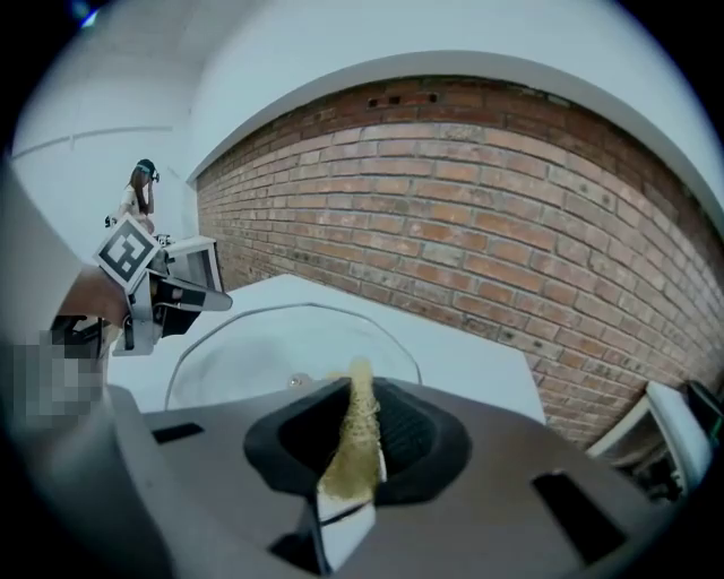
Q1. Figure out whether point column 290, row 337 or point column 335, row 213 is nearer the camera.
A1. point column 290, row 337

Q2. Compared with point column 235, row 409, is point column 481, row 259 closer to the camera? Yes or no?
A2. No

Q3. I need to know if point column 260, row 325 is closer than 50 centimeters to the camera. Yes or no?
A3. Yes

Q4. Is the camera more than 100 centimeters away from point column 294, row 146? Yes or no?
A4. No

